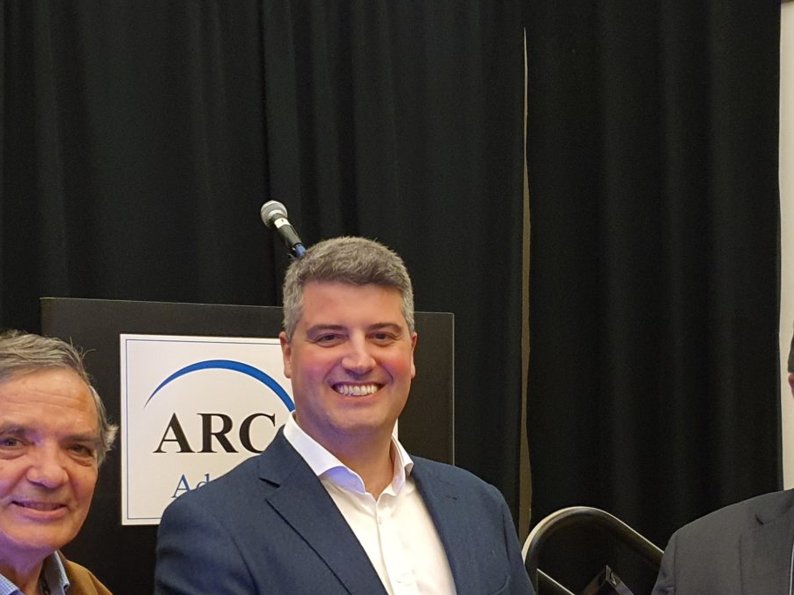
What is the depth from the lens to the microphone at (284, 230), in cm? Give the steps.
Edge pixels: (267, 200), (296, 258)
Actual size across the line of sight ≈ 12.0 cm
Apparent size = sqrt((296 - 267)^2 + (258 - 200)^2) = 65 px
Focal length ≈ 1340 px
Distance from the camera = focal length * actual size / apparent size = 1340 * 12.0 / 65 = 247.4 cm
